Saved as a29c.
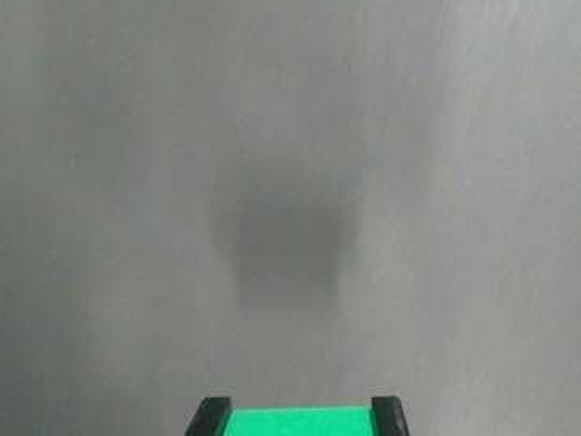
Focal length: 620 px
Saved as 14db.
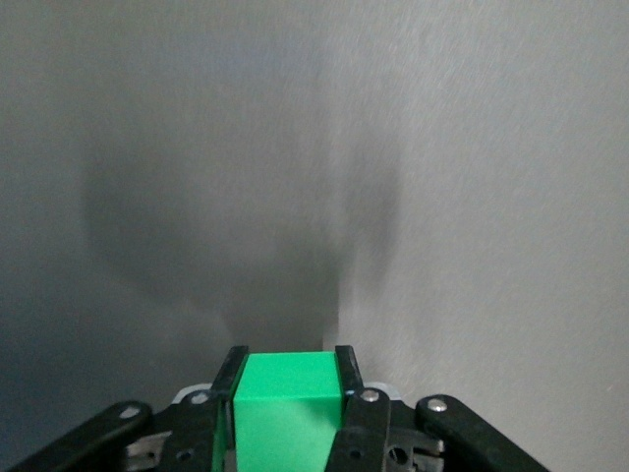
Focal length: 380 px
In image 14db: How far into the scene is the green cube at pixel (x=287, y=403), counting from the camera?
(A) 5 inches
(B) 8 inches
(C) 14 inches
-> (A)
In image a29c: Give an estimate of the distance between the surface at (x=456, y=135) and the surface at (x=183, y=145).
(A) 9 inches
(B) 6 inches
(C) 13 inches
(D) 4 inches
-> (D)
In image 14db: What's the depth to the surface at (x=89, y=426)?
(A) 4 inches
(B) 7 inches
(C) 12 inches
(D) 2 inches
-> (A)
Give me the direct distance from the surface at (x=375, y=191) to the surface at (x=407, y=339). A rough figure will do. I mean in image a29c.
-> 2 inches
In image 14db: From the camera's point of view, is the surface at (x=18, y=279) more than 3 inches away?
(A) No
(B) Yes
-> (B)
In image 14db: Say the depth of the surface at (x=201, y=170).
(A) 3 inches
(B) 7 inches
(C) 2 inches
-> (B)
